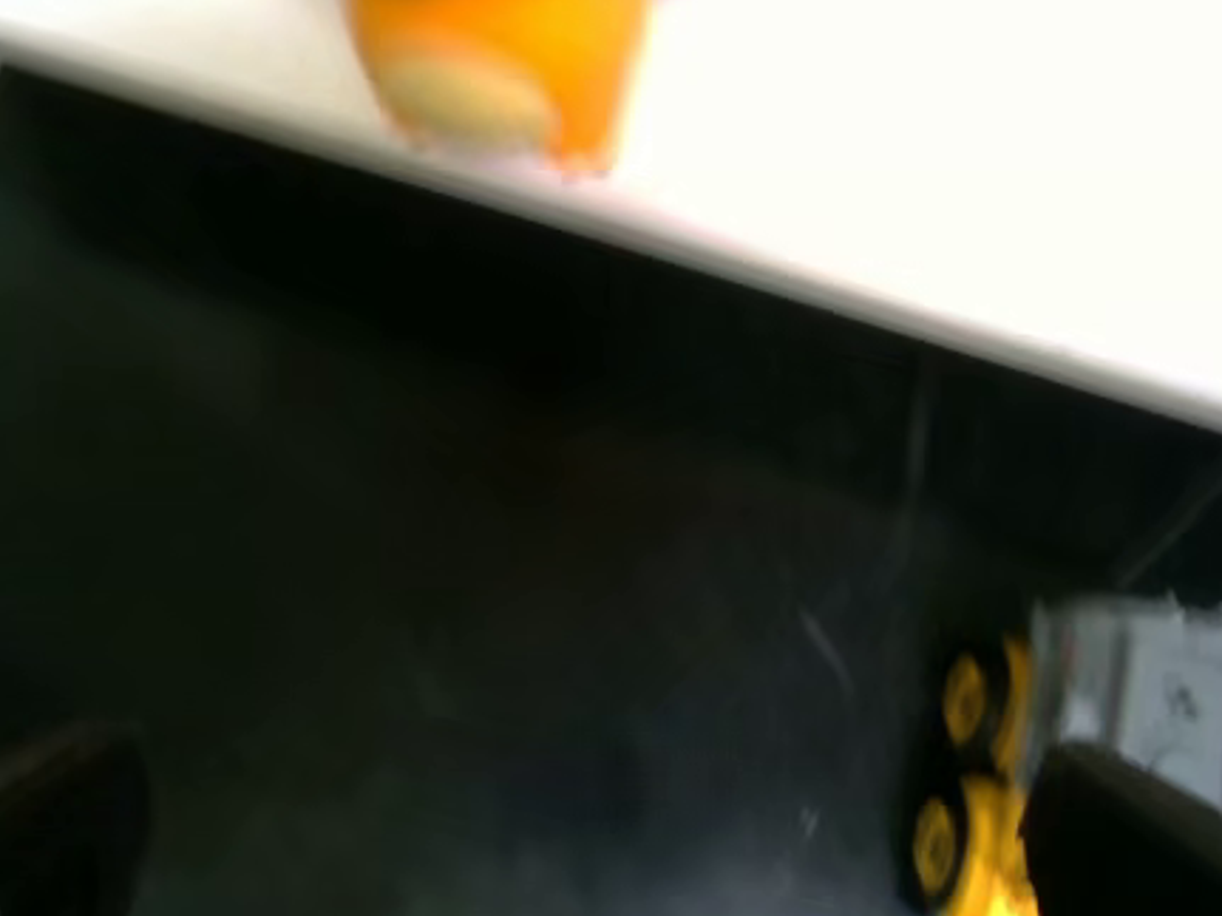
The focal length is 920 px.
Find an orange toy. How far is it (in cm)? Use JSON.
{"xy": [494, 60], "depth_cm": 18.2}
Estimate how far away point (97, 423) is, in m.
0.322
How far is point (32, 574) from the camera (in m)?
0.309
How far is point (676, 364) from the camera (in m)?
0.316
